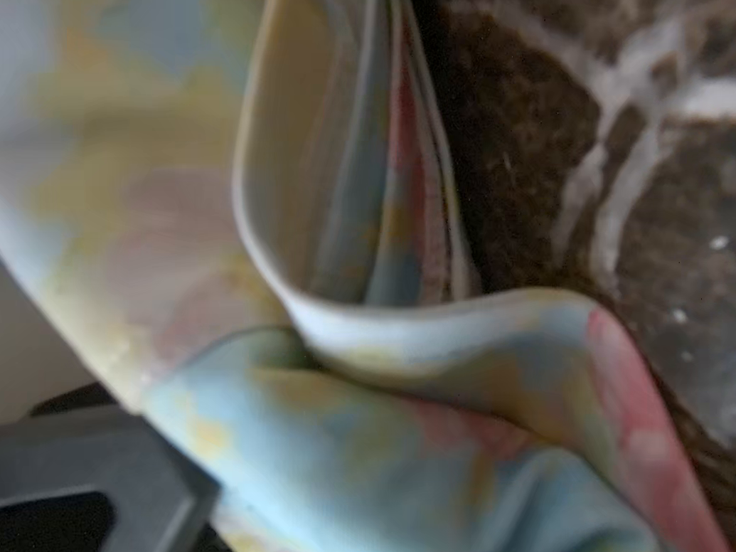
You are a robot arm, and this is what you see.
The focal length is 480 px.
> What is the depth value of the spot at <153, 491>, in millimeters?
around 80 mm
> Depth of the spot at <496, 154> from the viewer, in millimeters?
around 79 mm
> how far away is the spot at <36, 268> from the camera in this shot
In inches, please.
around 3.1 in
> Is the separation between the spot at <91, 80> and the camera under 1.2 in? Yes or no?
no
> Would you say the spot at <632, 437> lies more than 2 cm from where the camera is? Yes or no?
yes
